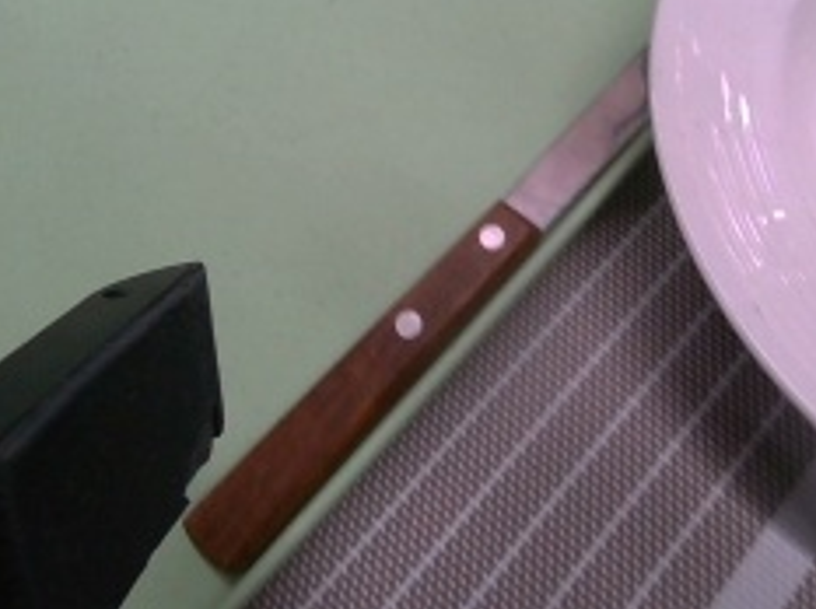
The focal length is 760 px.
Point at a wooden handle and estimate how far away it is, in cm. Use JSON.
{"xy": [292, 463], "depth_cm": 16.0}
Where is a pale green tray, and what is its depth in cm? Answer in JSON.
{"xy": [159, 47], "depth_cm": 21.8}
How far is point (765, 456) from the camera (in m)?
0.166
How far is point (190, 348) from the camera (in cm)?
8.3
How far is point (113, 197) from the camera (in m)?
0.199
